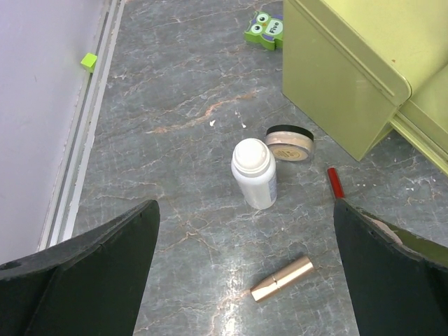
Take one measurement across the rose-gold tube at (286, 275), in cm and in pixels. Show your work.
Actual size ≈ 7.8 cm
Edge pixels: (253, 296), (311, 261)
Size in pixels = √((311 - 253)² + (296 - 261)²) = 68 px
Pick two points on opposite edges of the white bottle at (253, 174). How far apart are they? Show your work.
Actual size ≈ 4.0 cm
Edge pixels: (238, 182), (275, 164)
Size in pixels = √((275 - 238)² + (182 - 164)²) = 41 px
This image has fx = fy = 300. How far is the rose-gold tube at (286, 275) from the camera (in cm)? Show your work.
Distance from the camera = focal length · actual size / size in pixels = 300 · 7.8 / 68 = 34.4 cm
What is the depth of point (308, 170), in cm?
41.1
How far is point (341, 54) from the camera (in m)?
0.282
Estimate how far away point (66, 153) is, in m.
0.504
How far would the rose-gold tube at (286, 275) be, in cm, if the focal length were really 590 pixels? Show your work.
Distance from the camera = focal length · actual size / size in pixels = 590 · 7.8 / 68 = 67.7 cm
